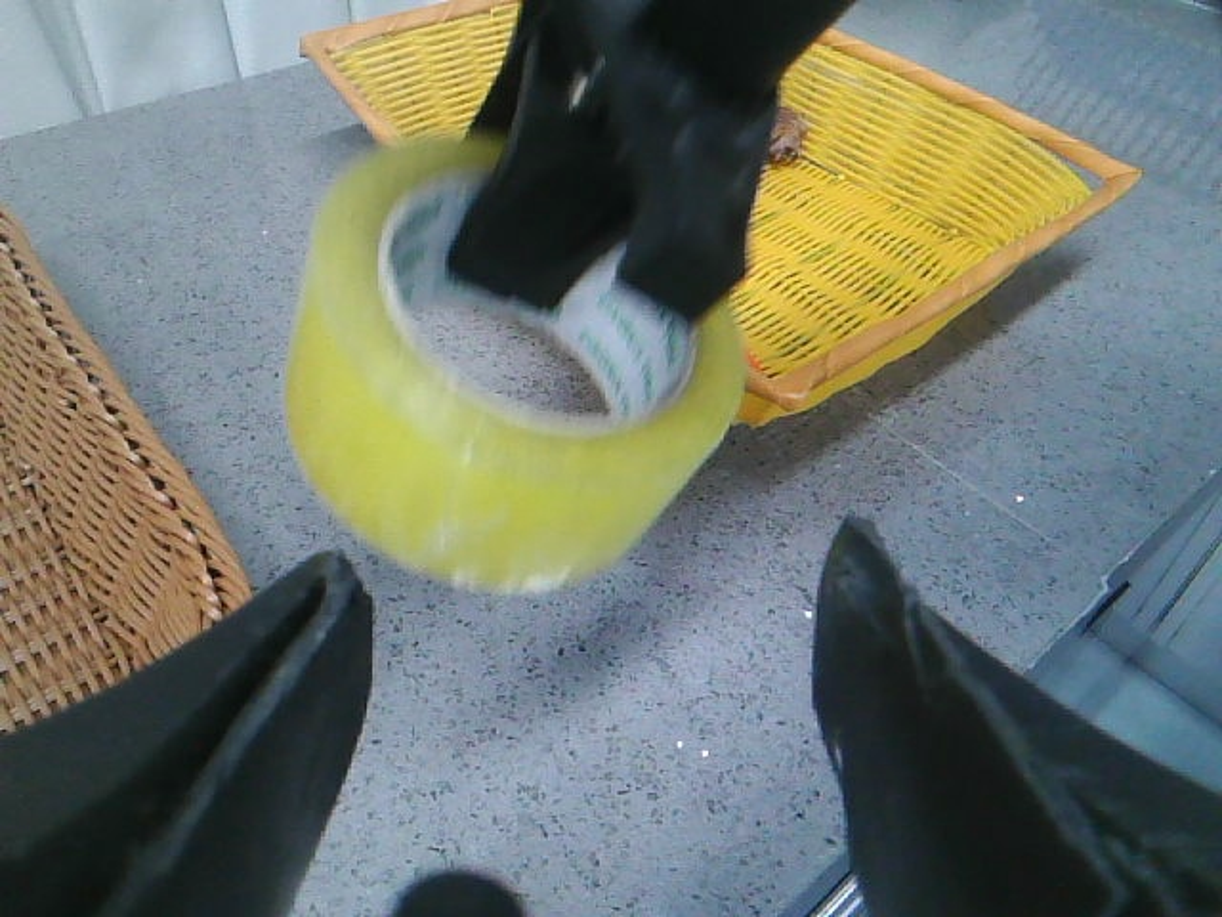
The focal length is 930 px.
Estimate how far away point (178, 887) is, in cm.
7.0
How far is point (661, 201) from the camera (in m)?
0.179
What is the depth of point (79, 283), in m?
0.497
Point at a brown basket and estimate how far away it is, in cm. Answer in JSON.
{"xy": [121, 568], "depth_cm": 32.3}
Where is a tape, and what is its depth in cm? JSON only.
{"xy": [493, 491], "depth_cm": 19.8}
